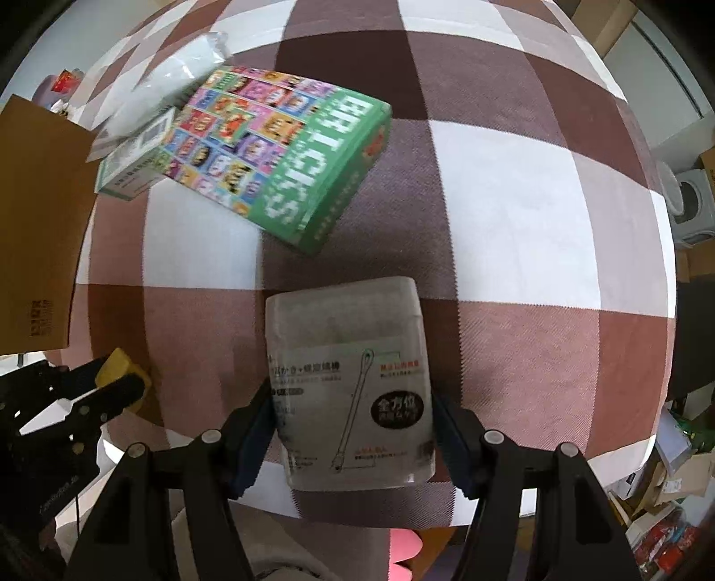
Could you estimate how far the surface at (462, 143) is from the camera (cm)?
approximately 11 cm
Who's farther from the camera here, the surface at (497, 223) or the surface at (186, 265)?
the surface at (186, 265)
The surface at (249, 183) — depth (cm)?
approximately 11 cm
